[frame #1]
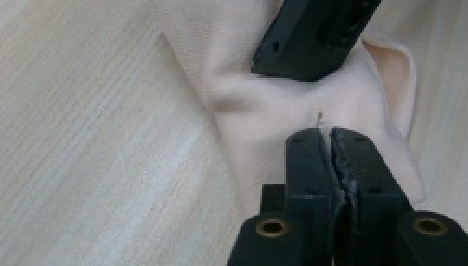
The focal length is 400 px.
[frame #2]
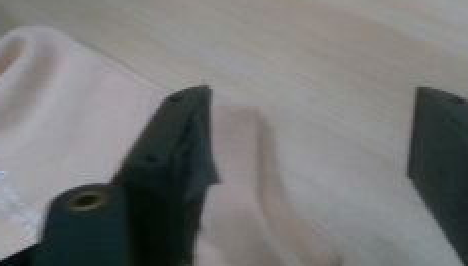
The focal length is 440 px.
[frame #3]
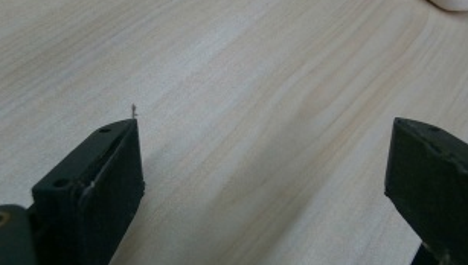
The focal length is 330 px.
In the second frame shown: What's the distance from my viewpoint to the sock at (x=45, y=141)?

Around 186mm

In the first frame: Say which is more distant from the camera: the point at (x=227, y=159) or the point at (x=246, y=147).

The point at (x=227, y=159)

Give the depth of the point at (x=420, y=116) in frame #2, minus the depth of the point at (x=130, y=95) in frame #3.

-24mm

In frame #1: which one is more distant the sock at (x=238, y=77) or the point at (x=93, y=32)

The point at (x=93, y=32)

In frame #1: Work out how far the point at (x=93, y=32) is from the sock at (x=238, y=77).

Around 66mm

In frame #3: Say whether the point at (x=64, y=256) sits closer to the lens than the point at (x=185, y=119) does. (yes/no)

Yes

